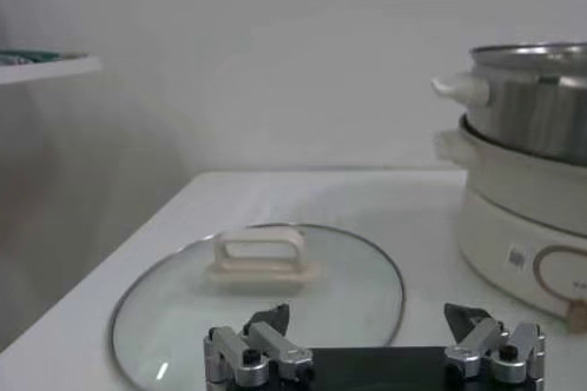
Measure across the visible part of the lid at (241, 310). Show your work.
True span ≈ 28.2 cm
Edge pixels: (113, 356), (389, 258)
Apparent span = √((389 − 113)² + (356 − 258)²) = 293 px
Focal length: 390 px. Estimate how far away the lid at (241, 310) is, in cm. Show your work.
Depth = focal length × true span ÷ apparent span = 390 × 28.2 ÷ 293 = 37.5 cm
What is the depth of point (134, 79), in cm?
67.4
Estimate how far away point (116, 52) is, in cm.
65.5
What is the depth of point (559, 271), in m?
0.32
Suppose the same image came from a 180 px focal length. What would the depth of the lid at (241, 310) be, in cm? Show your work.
Depth = focal length × true span ÷ apparent span = 180 × 28.2 ÷ 293 = 17.3 cm
